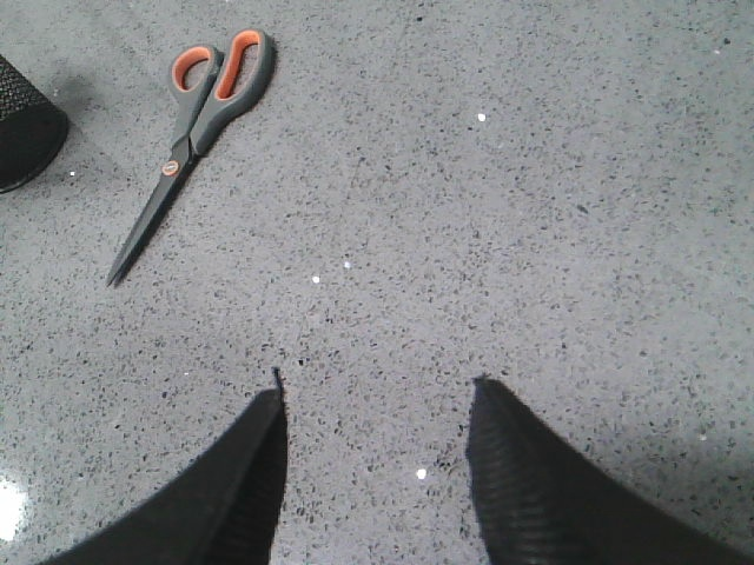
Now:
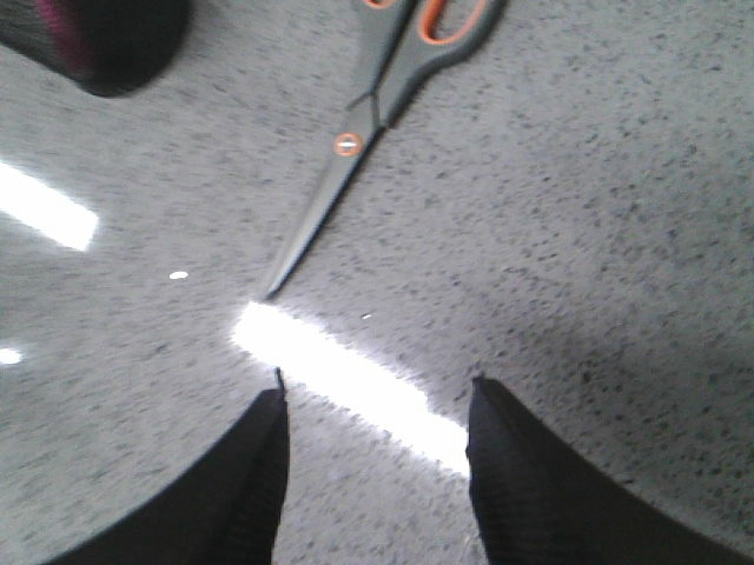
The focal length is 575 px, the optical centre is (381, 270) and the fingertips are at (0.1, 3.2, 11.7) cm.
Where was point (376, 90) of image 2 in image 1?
[189, 133]
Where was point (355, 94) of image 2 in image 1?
[176, 139]
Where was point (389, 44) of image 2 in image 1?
[196, 108]
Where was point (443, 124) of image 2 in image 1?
[238, 146]
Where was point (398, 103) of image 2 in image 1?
[205, 138]
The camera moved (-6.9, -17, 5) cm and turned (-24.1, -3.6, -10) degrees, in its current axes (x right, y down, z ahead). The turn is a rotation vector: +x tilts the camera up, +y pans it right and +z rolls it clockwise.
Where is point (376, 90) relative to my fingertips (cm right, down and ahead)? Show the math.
Same point in image 1: (189, 133)
Lens distortion: small
Without the rotation = (189, 133) rotated by (24.1, 3.6, 10) degrees = (245, -203)
Parallax in y = -203 - 90 = -293 px
Pixels from centre = -203 - 270 = -473 px
Depth = (focal length * move down - pixels from centre * move ahead) / parallax = (575 * (-17) - (-473) * 5) / (-293) = (-9775 - (-2365)) / (-293) = -7410 / (-293) = 25.3 cm
Right of the camera = (x - centre x) * depth / focal length = (376 - 381) * 25.3 / 575 = -0.2 cm
Down from the camera = (y - centre y) * depth / focal length = (90 - 270) * 25.3 / 575 = -7.9 cm
Offset = (right, down, depth) - fingertips = (-0.2, -7.9, 25.3) - (0.1, 3.2, 11.7) = (-0.3, -11.1, 13.6) cm
Would the fingertips close on that exact spot? no
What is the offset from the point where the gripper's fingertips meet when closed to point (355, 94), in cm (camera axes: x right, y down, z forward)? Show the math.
Same point in image 1: (176, 139)
Lens distortion: small
Without the rotation = (176, 139) rotated by (24.1, 3.6, 10) degrees = (229, -196)
Parallax in y = -196 - 94 = -290 px
Pixels from centre = -196 - 270 = -466 px
Depth = (focal length * move down - pixels from centre * move ahead) / parallax = (575 * (-17) - (-466) * 5) / (-290) = (-9775 - (-2330)) / (-290) = -7445 / (-290) = 25.7 cm
Right of the camera = (x - centre x) * depth / focal length = (355 - 381) * 25.7 / 575 = -1.2 cm
Down from the camera = (y - centre y) * depth / focal length = (94 - 270) * 25.7 / 575 = -7.9 cm
Offset = (right, down, depth) - fingertips = (-1.2, -7.9, 25.7) - (0.1, 3.2, 11.7) = (-1.3, -11.1, 14.0) cm
Would the fingertips close on that exact spot? no
